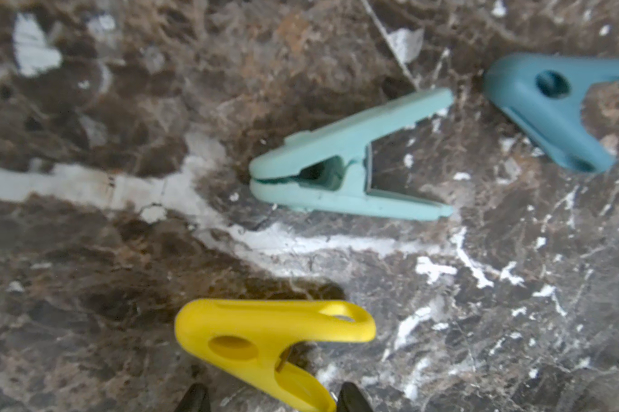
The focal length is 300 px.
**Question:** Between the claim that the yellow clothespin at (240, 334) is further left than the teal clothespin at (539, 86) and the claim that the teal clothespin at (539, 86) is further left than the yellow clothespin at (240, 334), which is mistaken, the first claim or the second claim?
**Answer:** the second claim

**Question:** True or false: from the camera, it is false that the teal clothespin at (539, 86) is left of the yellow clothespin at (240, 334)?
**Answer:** true

